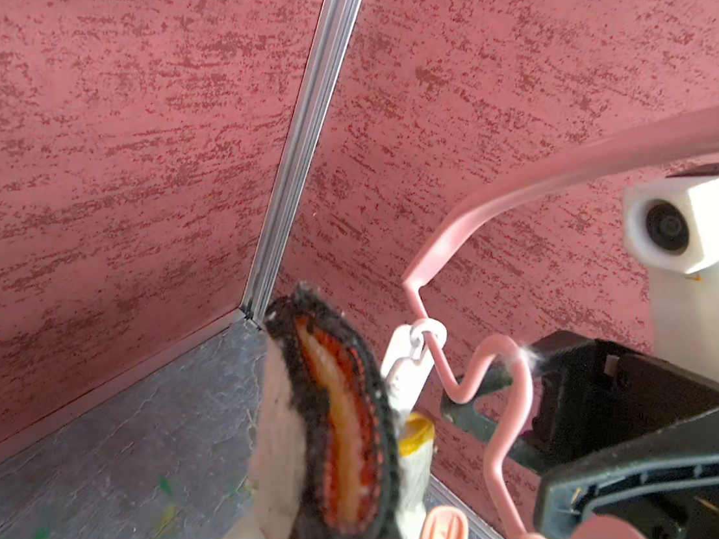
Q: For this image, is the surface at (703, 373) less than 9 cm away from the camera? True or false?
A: false
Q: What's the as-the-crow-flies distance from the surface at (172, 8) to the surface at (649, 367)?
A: roughly 41 cm
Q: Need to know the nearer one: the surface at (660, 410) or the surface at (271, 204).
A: the surface at (660, 410)
